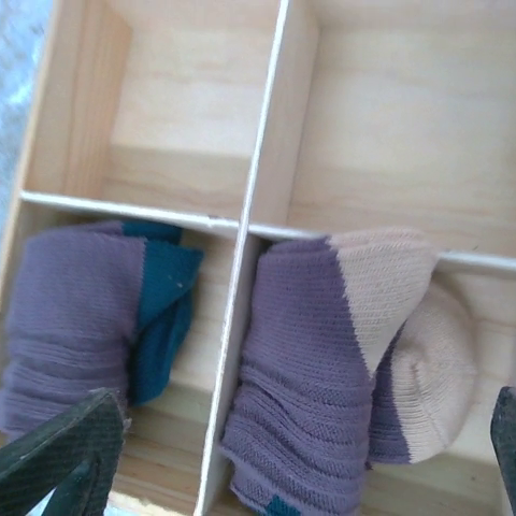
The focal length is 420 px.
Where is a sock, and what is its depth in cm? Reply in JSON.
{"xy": [332, 298], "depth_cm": 13.3}
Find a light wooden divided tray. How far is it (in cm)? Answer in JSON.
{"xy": [248, 124], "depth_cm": 20.9}
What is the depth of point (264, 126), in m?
0.16
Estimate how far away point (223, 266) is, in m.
0.21
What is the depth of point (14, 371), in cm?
15.8
